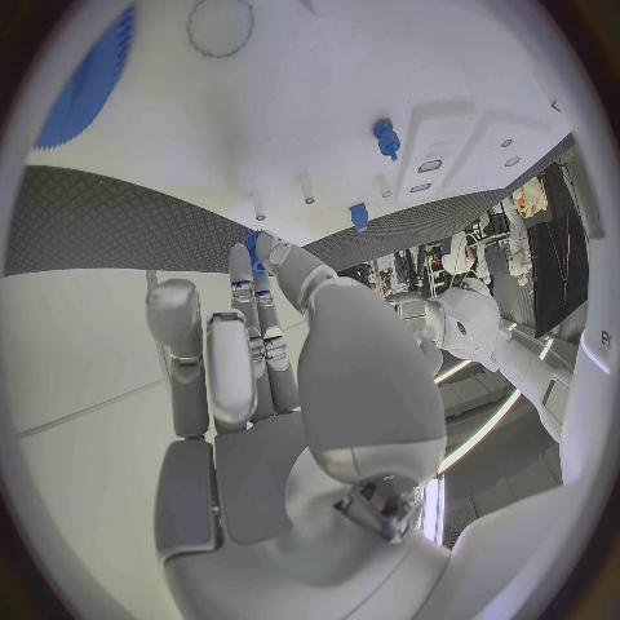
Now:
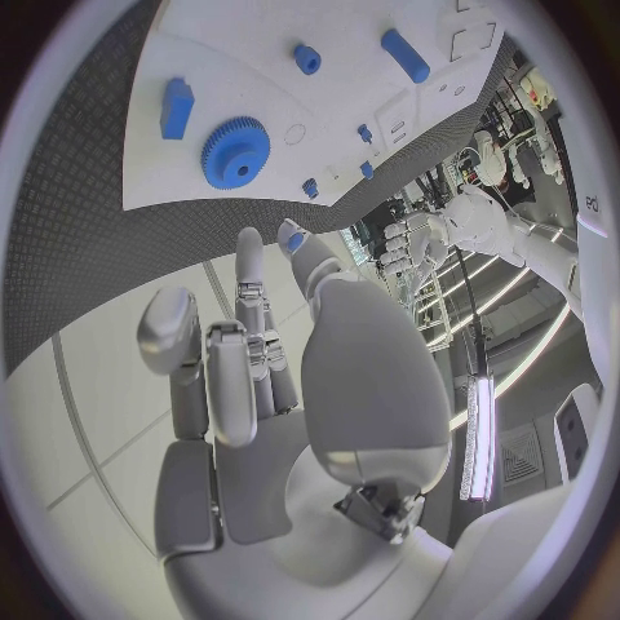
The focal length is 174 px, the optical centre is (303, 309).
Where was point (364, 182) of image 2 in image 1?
[348, 234]
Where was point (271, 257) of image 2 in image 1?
[219, 282]
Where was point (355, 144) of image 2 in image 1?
[361, 156]
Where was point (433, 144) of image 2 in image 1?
[437, 218]
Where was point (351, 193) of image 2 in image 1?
[325, 242]
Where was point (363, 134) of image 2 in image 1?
[386, 137]
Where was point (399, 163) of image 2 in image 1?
[394, 226]
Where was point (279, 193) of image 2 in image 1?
[192, 191]
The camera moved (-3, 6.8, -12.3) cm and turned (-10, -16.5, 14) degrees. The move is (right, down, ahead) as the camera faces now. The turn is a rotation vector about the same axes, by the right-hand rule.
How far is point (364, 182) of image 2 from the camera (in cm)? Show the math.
In image 1: (348, 234)
Lens distortion: too large to triangulate
Depth: about 35.3 cm
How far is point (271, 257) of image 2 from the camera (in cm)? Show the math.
In image 1: (219, 282)
Lens distortion: too large to triangulate
Depth: about 109.7 cm
